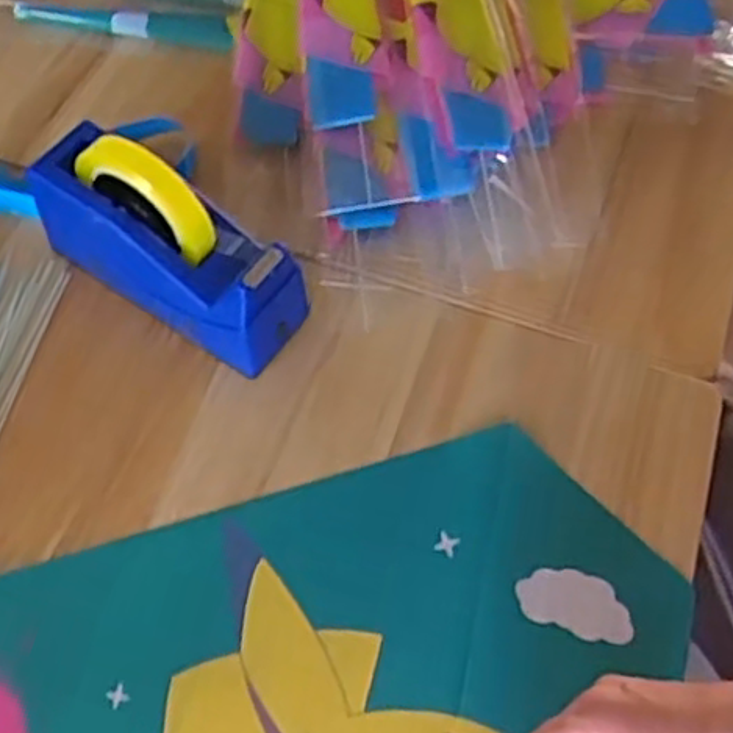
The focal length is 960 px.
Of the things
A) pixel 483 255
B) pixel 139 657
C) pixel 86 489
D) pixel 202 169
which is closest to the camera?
pixel 139 657

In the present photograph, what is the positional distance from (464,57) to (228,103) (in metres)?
0.21

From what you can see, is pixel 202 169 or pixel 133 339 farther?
pixel 202 169

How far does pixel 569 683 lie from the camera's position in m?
0.61

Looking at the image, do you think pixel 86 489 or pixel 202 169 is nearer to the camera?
pixel 86 489

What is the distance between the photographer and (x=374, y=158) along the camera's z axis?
76.9 centimetres

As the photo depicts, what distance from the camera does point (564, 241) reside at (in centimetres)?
75.5

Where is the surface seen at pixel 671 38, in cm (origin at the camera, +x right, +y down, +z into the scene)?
(28.2, -30.4, 86.9)

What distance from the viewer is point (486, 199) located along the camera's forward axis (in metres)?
0.74

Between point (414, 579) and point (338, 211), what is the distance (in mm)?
282

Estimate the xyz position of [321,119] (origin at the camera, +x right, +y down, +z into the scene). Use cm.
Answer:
(-3.7, -20.5, 77.8)

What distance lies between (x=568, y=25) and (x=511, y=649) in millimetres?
552

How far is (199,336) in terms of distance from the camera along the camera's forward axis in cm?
69.9

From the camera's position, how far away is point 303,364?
0.70 m

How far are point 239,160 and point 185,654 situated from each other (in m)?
0.40

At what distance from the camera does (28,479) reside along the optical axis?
65.3 centimetres

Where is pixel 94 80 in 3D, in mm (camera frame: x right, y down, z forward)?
(-257, -270, 879)

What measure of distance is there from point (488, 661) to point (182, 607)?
191mm

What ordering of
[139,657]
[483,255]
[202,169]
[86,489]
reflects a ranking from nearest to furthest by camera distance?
[139,657]
[86,489]
[483,255]
[202,169]

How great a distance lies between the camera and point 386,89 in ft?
2.53

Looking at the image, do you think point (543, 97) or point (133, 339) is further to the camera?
point (543, 97)

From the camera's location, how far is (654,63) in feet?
2.82

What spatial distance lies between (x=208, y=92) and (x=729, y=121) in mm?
465
